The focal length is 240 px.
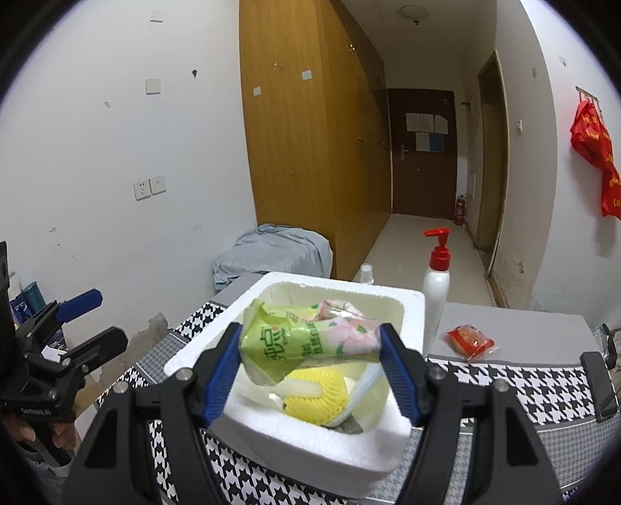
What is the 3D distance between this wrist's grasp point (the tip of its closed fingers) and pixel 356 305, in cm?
11.3

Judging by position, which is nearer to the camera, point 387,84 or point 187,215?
point 187,215

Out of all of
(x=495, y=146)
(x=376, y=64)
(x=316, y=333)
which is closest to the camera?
(x=316, y=333)

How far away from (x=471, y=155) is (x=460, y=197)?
0.690m

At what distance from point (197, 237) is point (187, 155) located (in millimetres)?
457

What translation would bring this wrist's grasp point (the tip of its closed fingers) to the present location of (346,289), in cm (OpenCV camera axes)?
(3.4, -1.2, 10.8)

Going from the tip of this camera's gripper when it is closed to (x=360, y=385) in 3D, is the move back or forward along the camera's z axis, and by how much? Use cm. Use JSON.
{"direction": "forward", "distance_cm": 7.2}

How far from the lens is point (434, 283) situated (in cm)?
27.3

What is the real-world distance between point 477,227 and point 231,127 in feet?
8.621

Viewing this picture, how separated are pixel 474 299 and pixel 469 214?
5.655ft

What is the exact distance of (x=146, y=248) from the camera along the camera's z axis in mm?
931

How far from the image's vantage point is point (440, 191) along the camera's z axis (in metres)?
3.133

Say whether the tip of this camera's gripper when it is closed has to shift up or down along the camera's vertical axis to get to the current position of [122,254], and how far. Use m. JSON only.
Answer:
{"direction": "up", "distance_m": 0.080}

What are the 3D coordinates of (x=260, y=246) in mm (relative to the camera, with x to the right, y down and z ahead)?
(-307, -111, 1415)

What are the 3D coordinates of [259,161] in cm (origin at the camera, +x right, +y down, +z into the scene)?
(-34.4, -68.0, 144.5)

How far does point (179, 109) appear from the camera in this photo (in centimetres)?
90.6

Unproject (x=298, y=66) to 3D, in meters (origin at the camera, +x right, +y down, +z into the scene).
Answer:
(-0.075, -1.156, 1.035)

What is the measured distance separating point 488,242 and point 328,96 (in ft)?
7.426

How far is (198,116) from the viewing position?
1.027 meters

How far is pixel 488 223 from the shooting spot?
2.062 m

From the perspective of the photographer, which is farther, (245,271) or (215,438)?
(245,271)

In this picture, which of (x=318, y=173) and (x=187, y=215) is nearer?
(x=187, y=215)

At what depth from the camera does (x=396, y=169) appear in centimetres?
330.4

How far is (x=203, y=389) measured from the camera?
68 millimetres

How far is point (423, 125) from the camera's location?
2800mm

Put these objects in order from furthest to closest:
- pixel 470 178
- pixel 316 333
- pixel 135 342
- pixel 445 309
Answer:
1. pixel 470 178
2. pixel 135 342
3. pixel 445 309
4. pixel 316 333

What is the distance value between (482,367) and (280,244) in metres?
1.239
